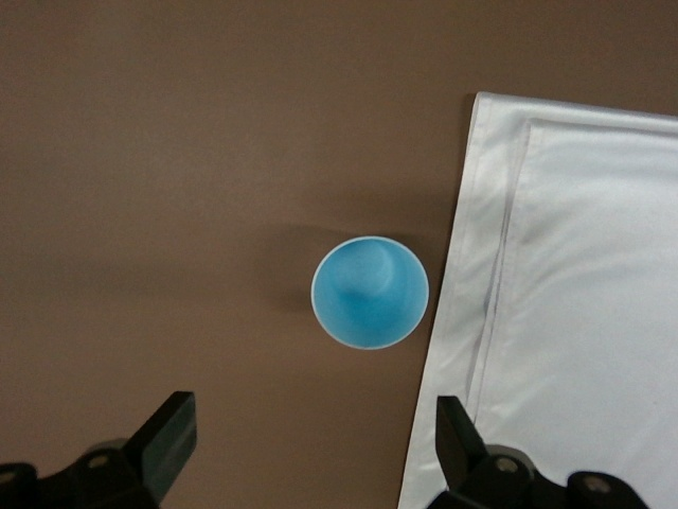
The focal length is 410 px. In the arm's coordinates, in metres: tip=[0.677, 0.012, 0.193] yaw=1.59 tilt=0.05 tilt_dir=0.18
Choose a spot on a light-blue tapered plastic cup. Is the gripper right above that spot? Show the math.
Light-blue tapered plastic cup: at (371, 283)
Where the gripper would land: (325, 327)
Error right in the picture ~ 0.037 m
Error up in the picture ~ 0.014 m
Picture right, in the arm's axes = (cos(yaw), sin(yaw)) = (cos(1.59), sin(1.59)) = (-0.019, 1.000)
Picture up, in the arm's axes = (-sin(yaw), cos(yaw)) = (-1.000, -0.019)
Move = error right * picture right + error up * picture up = 0.037 * (-0.019, 1.000) + 0.014 * (-1.000, -0.019) = (-0.015, 0.037) m
New position = tip + move = (0.677, 0.012) + (-0.015, 0.037) = (0.662, 0.049) m
Distance to move = sqrt((-0.015)**2 + 0.037**2) = 0.040 m
Lined up (within 0.02 m)? 0.040 >= 0.02, so no
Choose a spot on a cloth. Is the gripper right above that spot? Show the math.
Cloth: at (554, 347)
Where the gripper would land: (325, 327)
Error right in the picture ~ 0.198 m
Error up in the picture ~ -0.047 m
Picture right, in the arm's axes = (cos(yaw), sin(yaw)) = (cos(1.59), sin(1.59)) = (-0.019, 1.000)
Picture up, in the arm's axes = (-sin(yaw), cos(yaw)) = (-1.000, -0.019)
Move = error right * picture right + error up * picture up = 0.198 * (-0.019, 1.000) + (-0.047) * (-1.000, -0.019) = (0.043, 0.199) m
New position = tip + move = (0.677, 0.012) + (0.043, 0.199) = (0.720, 0.211) m
Distance to move = sqrt(0.043**2 + 0.199**2) = 0.204 m
Lined up (within 0.02 m)? 0.204 >= 0.02, so no
